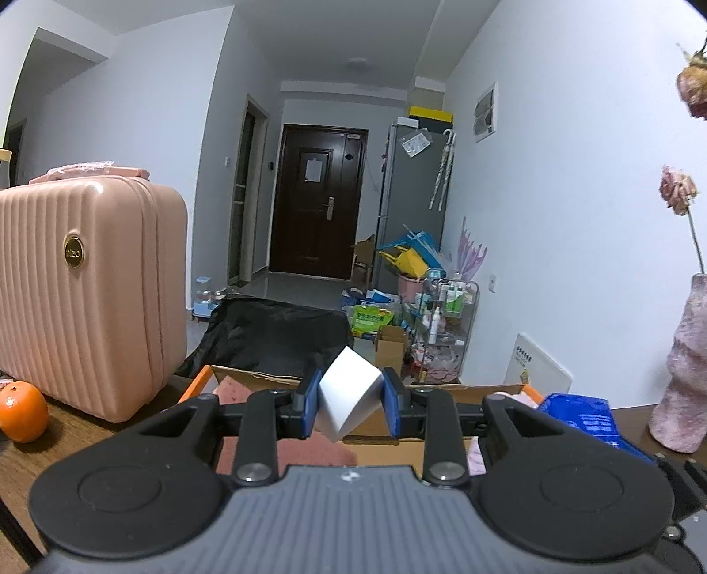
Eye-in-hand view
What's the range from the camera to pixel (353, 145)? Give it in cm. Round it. 430 cm
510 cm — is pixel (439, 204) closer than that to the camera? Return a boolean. true
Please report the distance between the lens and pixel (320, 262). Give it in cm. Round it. 472 cm
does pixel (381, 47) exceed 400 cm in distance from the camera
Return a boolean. false
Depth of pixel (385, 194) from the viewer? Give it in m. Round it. 2.71 m
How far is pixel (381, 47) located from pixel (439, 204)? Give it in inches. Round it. 70 in
